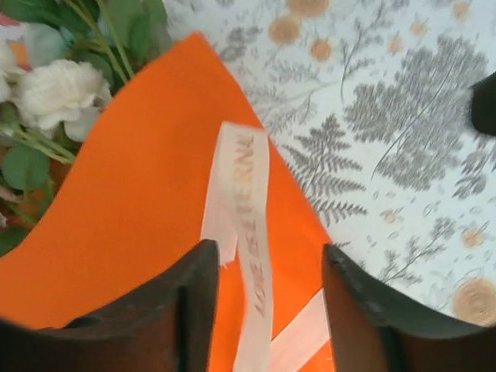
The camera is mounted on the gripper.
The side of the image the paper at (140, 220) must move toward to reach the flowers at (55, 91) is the left.
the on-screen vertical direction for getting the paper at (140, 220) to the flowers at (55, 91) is up
